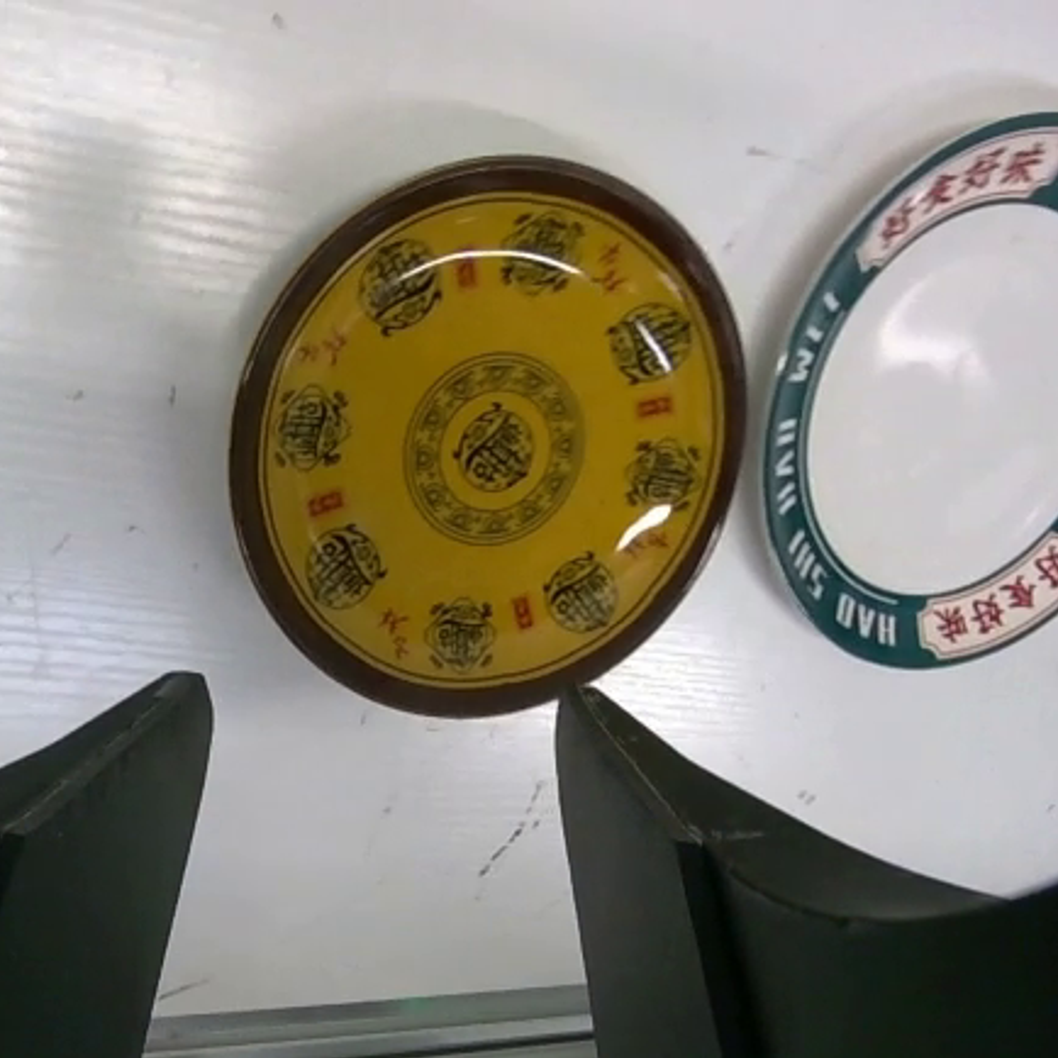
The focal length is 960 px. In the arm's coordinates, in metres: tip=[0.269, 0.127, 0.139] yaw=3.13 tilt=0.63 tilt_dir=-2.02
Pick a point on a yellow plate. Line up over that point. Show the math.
Yellow plate: pixel (491, 437)
Where the gripper would land: (273, 533)
Error right in the image ≈ 0.063 m
Error up in the image ≈ 0.021 m
Image right, in the arm's axes = (cos(yaw), sin(yaw)) = (cos(3.13), sin(3.13)) = (-1.000, 0.012)
Image up, in the arm's axes = (-sin(yaw), cos(yaw)) = (-0.012, -1.000)
Move = error right * image right + error up * image up = 0.063 * (-1.000, 0.012) + 0.021 * (-0.012, -1.000) = (-0.063, -0.020) m
Target = tip + move = (0.269, 0.127) + (-0.063, -0.020) = (0.206, 0.107) m
Distance to move = sqrt((-0.063)^2 + (-0.020)^2) = 0.066 m
Lined up to begin with (within 0.02 m)? 0.066 >= 0.02, so no
